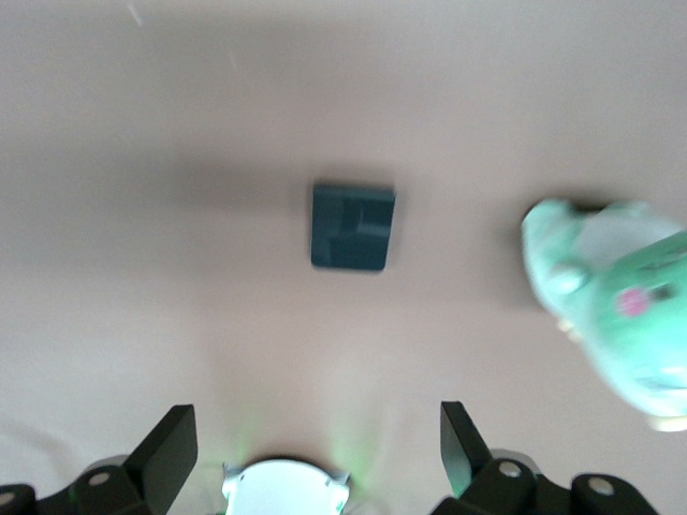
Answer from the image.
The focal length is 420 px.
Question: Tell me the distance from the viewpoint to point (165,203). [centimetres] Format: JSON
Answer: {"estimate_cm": 37.6}

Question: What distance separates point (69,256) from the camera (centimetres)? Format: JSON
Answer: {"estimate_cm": 41.4}

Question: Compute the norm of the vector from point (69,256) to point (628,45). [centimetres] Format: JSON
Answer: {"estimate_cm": 51.6}

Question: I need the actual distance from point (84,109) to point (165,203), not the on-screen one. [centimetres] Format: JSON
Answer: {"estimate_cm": 9.5}

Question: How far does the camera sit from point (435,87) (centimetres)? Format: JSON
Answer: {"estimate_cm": 31.3}

